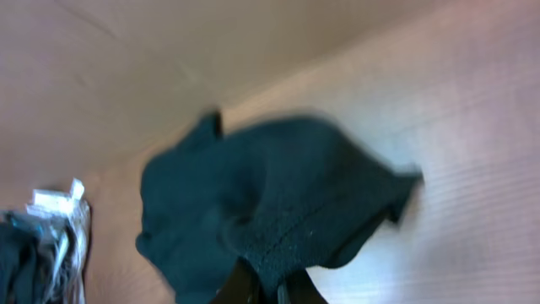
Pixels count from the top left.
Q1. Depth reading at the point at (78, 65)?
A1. 0.359 metres

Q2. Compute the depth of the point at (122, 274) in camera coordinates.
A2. 0.603 metres

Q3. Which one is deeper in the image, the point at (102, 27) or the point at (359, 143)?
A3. the point at (359, 143)

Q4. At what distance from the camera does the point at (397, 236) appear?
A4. 0.385 metres

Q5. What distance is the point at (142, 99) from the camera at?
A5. 0.471 metres

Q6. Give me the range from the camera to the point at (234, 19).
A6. 0.359 metres

